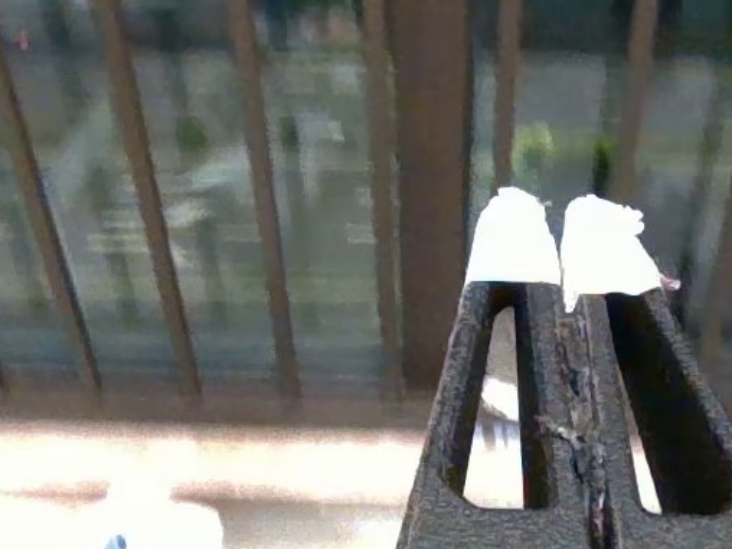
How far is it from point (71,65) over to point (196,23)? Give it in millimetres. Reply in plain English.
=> As the crow flies, point (71,65) to point (196,23) is 143 millimetres.
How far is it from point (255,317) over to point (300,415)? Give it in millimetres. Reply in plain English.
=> As the crow flies, point (255,317) to point (300,415) is 142 millimetres.
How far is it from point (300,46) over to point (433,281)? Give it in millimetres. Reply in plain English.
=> As the crow flies, point (300,46) to point (433,281) is 315 millimetres.
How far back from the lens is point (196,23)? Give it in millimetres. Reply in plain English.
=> The range from the camera to point (196,23) is 941 millimetres.
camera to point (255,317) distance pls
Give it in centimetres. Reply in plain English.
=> From the viewpoint of this photo, point (255,317) is 118.0 centimetres away.
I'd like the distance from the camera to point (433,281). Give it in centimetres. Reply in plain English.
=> Seen from the camera, point (433,281) lies at a depth of 109.8 centimetres.
